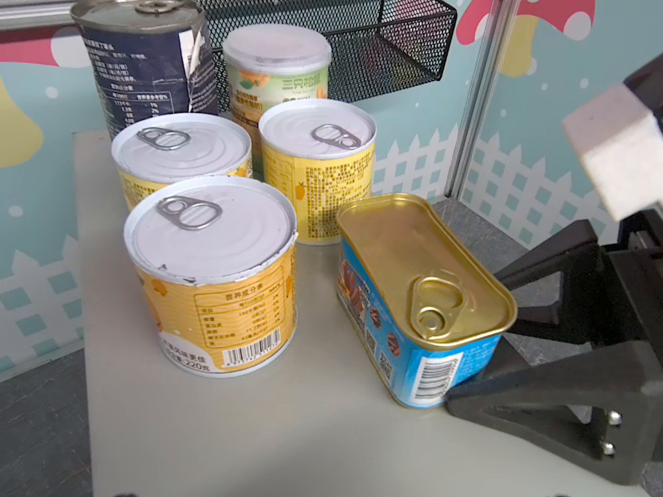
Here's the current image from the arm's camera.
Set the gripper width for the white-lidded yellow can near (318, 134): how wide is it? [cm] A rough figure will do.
About 7 cm.
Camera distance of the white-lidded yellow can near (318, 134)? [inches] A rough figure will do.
10 in.
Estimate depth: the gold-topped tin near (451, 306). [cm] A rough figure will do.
About 17 cm.
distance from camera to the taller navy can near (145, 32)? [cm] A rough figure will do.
About 22 cm from the camera.
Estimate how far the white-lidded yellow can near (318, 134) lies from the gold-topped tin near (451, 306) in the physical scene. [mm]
I'd say 140 mm.
